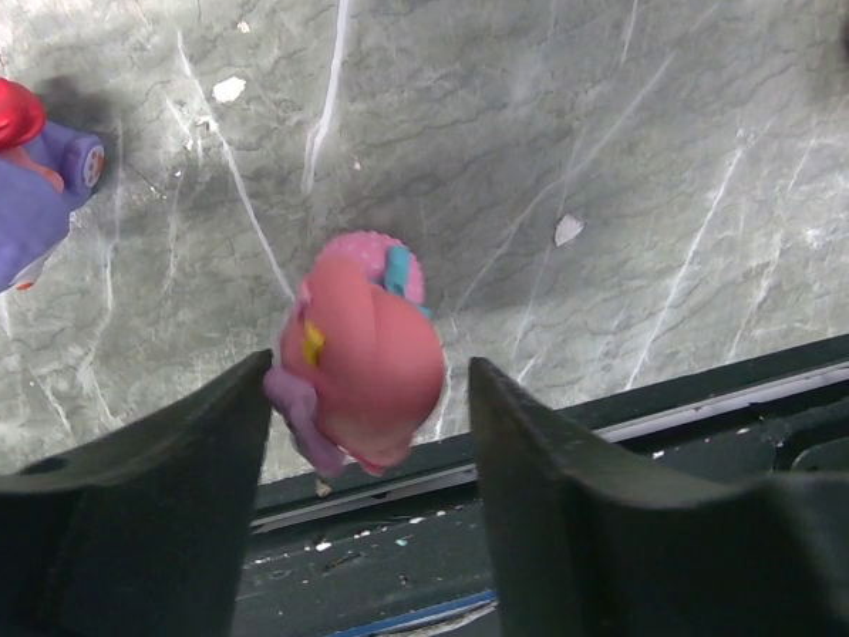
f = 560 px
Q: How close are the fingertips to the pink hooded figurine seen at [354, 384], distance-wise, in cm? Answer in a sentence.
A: Distance from the claw tips to the pink hooded figurine seen at [354, 384] is estimated at 2.8 cm.
